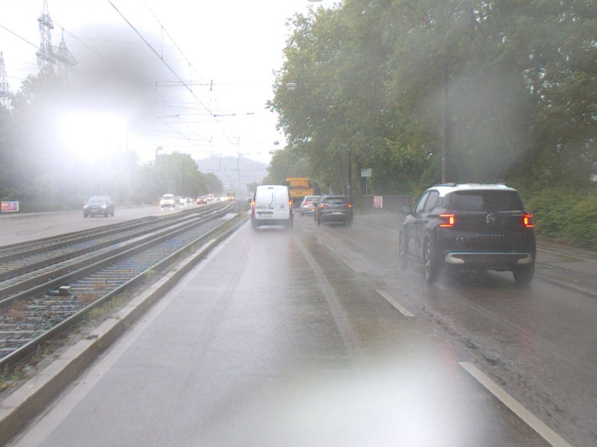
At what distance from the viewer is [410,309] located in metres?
11.7

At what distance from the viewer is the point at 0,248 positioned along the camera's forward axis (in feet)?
88.0

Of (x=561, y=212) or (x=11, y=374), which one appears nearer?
(x=11, y=374)

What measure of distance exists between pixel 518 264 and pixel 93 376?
26.6 ft

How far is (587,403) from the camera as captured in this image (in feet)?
21.9

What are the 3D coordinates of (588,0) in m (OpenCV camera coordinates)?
(9.83, -7.22, 29.82)

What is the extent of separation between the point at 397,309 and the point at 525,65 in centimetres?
2247

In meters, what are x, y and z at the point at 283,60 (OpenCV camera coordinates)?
(-1.36, -14.02, 79.44)

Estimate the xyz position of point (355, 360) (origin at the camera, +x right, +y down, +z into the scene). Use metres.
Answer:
(0.52, 1.20, 8.19)

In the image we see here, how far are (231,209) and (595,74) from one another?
47.8 ft

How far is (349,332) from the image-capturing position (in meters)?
9.94

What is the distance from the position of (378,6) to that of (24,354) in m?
40.7

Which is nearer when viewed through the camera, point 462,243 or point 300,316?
point 300,316

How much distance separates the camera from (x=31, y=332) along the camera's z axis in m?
11.9

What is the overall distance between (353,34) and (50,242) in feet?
82.5

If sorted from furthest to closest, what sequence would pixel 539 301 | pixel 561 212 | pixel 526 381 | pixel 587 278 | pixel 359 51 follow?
pixel 359 51 → pixel 561 212 → pixel 587 278 → pixel 539 301 → pixel 526 381

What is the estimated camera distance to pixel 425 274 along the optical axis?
45.7 ft

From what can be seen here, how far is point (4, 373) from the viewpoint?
27.5ft

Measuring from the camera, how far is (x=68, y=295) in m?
15.9

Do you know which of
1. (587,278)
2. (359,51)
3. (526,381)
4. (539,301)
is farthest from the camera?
(359,51)

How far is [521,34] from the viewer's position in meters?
30.1

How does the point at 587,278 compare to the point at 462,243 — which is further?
the point at 587,278

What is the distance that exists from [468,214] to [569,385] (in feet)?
22.3
